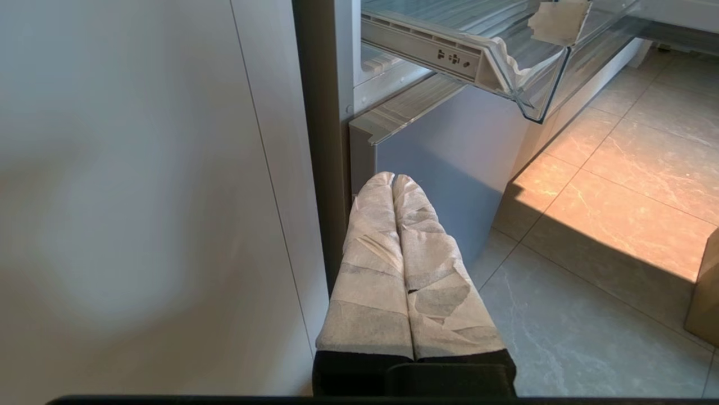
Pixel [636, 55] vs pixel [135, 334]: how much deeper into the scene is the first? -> 1.890m
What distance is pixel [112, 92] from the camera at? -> 0.271m
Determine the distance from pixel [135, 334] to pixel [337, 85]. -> 0.360m
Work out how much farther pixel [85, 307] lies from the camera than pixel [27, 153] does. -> 0.088m
